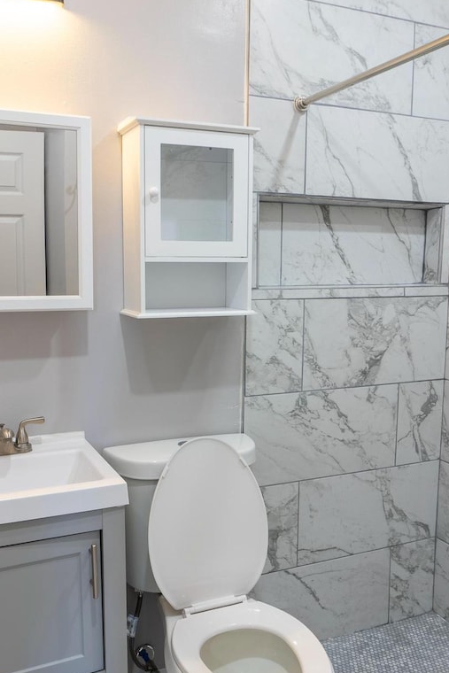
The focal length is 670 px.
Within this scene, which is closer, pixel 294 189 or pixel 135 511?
pixel 135 511

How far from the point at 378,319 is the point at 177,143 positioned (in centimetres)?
99

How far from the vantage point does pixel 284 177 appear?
2.22 meters

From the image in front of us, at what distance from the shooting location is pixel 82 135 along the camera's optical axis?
1.84 metres

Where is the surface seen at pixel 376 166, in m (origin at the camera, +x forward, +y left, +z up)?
(2.38, -0.53, 0.59)

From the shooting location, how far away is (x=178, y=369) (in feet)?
6.99

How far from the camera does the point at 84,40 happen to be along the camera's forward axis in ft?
6.25

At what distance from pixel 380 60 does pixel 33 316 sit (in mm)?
1465

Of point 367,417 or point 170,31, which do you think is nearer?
point 170,31

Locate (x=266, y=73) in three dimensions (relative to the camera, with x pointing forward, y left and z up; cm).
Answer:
(216, -13, 83)

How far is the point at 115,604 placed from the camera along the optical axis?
5.41 feet

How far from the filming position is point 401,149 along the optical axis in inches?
95.5

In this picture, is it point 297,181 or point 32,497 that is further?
point 297,181

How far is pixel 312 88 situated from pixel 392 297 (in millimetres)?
774

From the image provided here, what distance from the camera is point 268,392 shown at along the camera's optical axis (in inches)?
88.6

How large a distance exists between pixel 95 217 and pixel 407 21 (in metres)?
1.32

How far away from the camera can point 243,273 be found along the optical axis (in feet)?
6.70

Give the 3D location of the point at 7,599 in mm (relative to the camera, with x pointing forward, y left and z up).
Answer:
(1538, 508, -617)

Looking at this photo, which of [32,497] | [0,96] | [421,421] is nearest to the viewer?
[32,497]

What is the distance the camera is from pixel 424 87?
245cm

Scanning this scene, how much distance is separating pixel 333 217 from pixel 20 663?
1714mm

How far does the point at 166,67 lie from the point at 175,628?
1.59m

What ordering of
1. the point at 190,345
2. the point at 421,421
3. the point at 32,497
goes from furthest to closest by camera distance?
1. the point at 421,421
2. the point at 190,345
3. the point at 32,497
